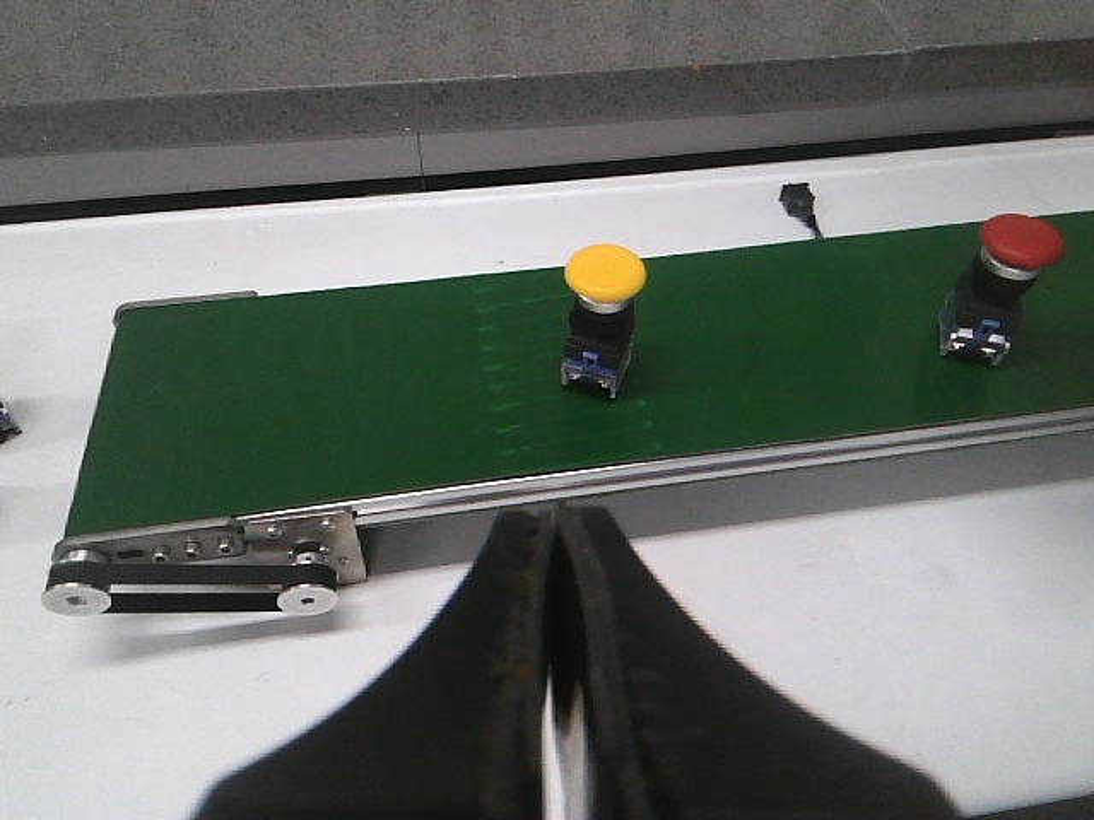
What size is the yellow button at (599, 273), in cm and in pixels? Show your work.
Physical span ≈ 3.7 cm
Opposite edges: (564, 273), (645, 273)
Span in pixels = 645 - 564 = 81 px
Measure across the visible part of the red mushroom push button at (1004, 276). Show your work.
Physical span ≈ 7.6 cm
Opposite edges: (964, 357), (1033, 218)
Span in pixels = sqrt((1033 - 964)^2 + (357 - 218)^2) = 155 px
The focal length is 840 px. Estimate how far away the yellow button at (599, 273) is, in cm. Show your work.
Distance = focal length * physical span / span in pixels = 840 * 3.7 / 81 = 38.4 cm
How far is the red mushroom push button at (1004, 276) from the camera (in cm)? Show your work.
Distance = focal length * physical span / span in pixels = 840 * 7.6 / 155 = 41.2 cm
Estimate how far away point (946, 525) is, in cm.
46.3
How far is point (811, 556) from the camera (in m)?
0.45
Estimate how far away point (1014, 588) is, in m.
0.44
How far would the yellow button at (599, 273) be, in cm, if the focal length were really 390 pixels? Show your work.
Distance = focal length * physical span / span in pixels = 390 * 3.7 / 81 = 17.8 cm
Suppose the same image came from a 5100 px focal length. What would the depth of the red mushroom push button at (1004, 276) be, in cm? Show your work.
Distance = focal length * physical span / span in pixels = 5100 * 7.6 / 155 = 250.1 cm
